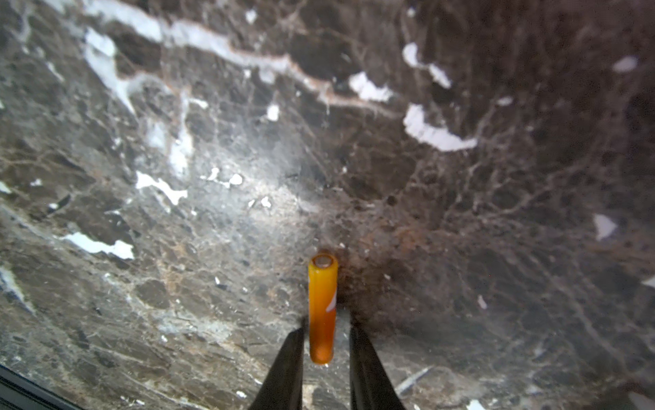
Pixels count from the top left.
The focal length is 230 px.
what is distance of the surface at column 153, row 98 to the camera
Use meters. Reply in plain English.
The surface at column 153, row 98 lies at roughly 0.072 meters from the camera.
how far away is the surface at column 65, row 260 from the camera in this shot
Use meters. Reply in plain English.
Measured from the camera, the surface at column 65, row 260 is 0.103 meters away.
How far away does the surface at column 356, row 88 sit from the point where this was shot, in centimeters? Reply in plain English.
Looking through the camera, the surface at column 356, row 88 is about 6.4 centimeters away.
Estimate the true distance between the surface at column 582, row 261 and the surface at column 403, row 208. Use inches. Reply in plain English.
The distance of the surface at column 582, row 261 from the surface at column 403, row 208 is about 2.3 inches.
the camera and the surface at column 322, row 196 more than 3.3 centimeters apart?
yes
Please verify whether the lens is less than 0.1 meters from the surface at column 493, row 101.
yes
